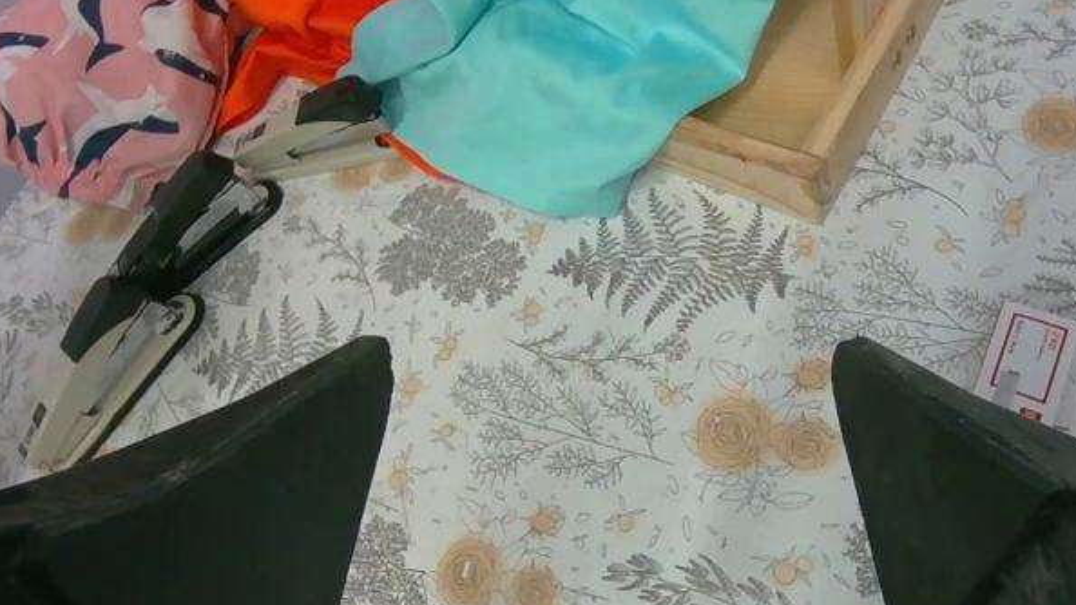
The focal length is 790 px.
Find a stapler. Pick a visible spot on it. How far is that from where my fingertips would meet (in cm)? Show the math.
Where the fingertips would meet: at (611, 351), depth: about 14.9 cm
Stapler: at (136, 319), depth: about 57.1 cm
Forward = object depth - fingertip depth = 57.1 - 14.9 = 42.2 cm
Right of the fingertips: about -35.1 cm
Down from the fingertips: about 2.9 cm
Straight-line distance = sqrt(forward^2 + right^2 + down^2) = sqrt(42.2^2 + (-35.1)^2 + 2.9^2) = 55.0 cm
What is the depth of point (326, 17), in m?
0.624
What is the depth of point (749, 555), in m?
0.408
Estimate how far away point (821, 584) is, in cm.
39.2
